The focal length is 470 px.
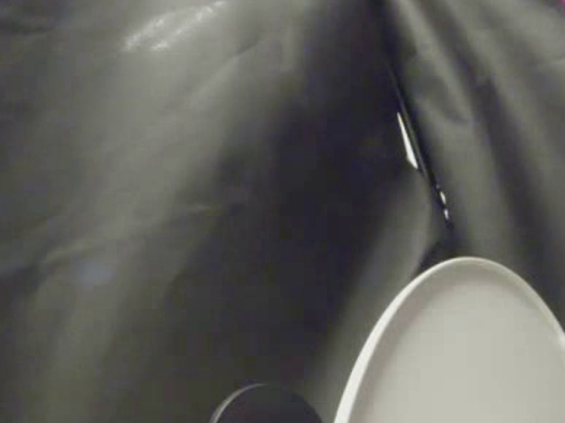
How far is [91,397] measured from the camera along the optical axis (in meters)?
0.364

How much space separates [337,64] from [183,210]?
0.335 meters

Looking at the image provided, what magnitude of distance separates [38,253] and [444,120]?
554mm

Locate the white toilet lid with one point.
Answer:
(478, 413)

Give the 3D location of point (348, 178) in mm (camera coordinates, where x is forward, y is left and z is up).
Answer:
(593, -83, 49)

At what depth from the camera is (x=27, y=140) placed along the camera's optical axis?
16.28 inches

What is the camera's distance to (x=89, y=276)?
401mm

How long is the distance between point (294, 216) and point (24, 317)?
1.022 feet

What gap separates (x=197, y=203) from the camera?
47.5 cm

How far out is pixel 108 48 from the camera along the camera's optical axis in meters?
0.497

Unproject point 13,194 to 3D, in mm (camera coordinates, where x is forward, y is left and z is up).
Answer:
(391, 252, 25)

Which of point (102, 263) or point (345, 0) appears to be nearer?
point (102, 263)

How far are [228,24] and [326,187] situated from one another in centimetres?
28.1

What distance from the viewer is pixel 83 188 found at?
42.5 centimetres

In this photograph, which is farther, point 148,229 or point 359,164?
point 359,164

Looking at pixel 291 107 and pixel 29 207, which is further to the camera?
pixel 291 107

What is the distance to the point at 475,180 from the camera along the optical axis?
617mm

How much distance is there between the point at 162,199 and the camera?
0.458m

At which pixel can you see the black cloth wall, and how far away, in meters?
[3, 164], 0.394 meters
